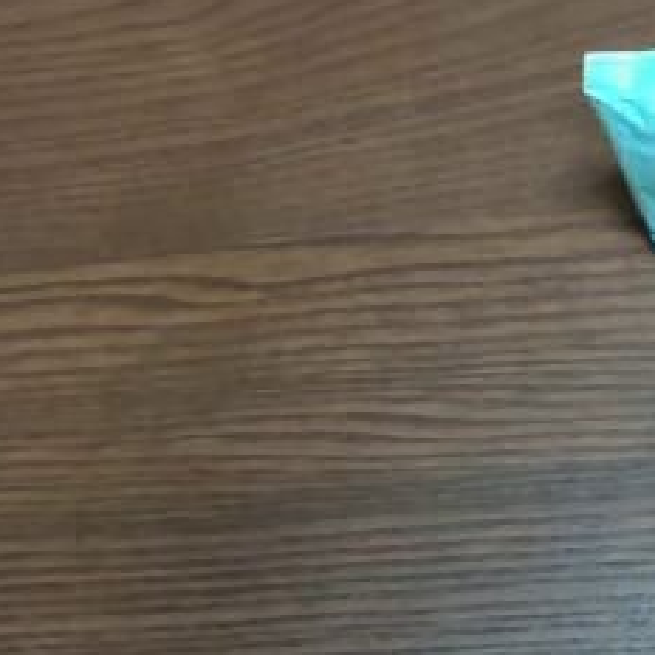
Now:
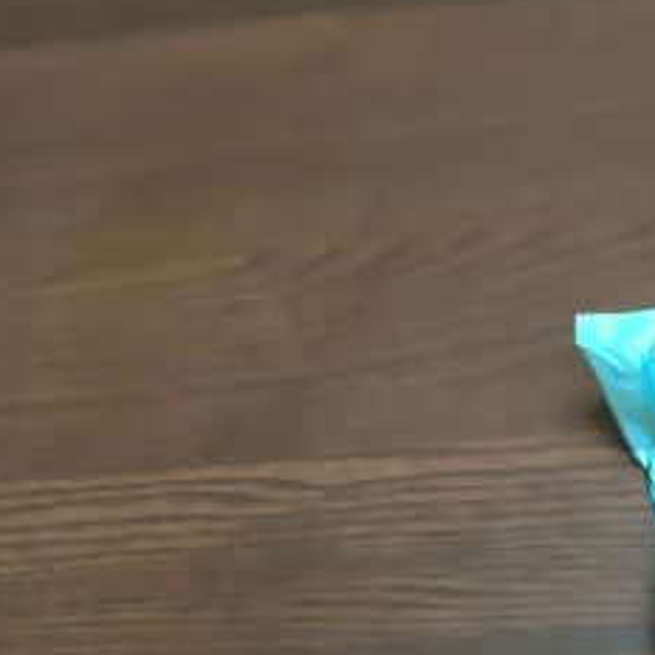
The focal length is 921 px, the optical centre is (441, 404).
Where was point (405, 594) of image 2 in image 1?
[365, 424]
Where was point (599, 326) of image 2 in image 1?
[616, 68]
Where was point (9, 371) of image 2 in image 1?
out of view
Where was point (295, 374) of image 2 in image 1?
[222, 137]
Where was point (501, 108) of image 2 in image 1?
out of view
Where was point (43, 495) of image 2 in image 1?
out of view
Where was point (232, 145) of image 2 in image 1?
out of view
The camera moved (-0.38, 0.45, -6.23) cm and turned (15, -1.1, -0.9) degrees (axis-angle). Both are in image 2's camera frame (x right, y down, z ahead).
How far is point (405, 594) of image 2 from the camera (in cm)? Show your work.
In image 1: (365, 424)
Lens distortion: small
With the camera's turn undone = (365, 424) rotated by (-15, 1.1, 0.9) degrees = (378, 671)
Shift in y = 671 − 594 = 77 px
Pixels from centre = 671 − 404 = 267 px
Depth = (focal length × move down − pixels from centre × move ahead) / shift = (921 × 0.45 − 267 × (-6.23)) / 77 = (414.45 − (-1663.41)) / 77 = 2077.86 / 77 = 27.0 cm
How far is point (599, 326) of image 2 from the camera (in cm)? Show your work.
In image 1: (616, 68)
Lens distortion: small
With the camera's turn undone = (616, 68) rotated by (-15, 1.1, 0.9) degrees = (627, 325)
Shift in x = 627 − 599 = 28 px
Pixels from centre = 627 − 441 = 186 px
Depth = (focal length × move right − pixels from centre × move ahead) / shift = (921 × (-0.38) − 186 × (-6.23)) / 28 = (-349.98 − (-1158.78)) / 28 = 808.8 / 28 = 28.9 cm
